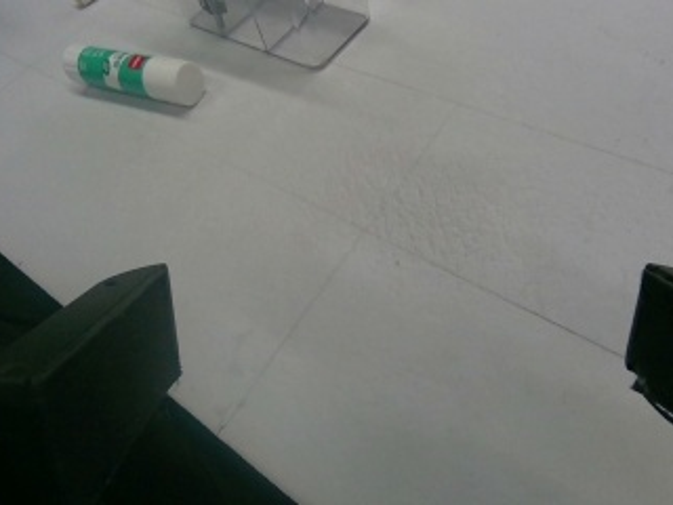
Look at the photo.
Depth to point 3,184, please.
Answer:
From where the picture was taken, point 3,184 is about 11.4 inches away.
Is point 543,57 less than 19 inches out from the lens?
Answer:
Yes
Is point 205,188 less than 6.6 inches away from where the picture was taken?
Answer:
No
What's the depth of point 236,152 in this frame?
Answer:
The scene depth at point 236,152 is 10.3 inches.
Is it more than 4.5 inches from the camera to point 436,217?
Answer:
Yes
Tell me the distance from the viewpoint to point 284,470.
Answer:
The camera sees point 284,470 at a depth of 6.9 inches.
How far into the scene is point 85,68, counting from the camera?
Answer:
In this image, the depth of point 85,68 is roughly 11.7 inches.
